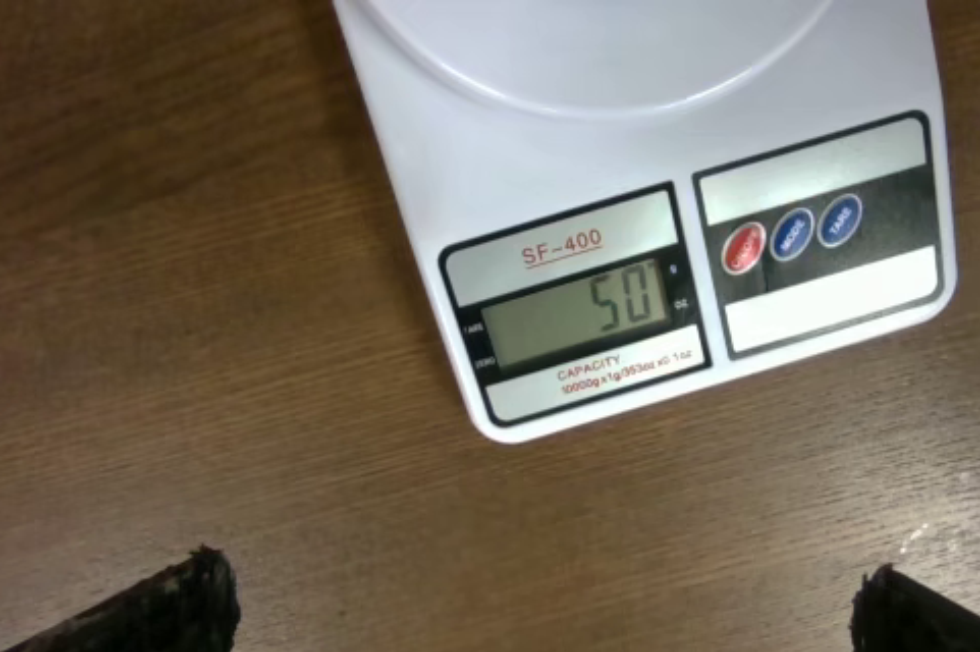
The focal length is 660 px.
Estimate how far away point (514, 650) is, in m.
0.228
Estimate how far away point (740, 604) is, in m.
0.230
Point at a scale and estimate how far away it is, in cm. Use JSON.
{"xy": [597, 123], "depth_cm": 16.9}
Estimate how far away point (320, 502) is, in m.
0.216
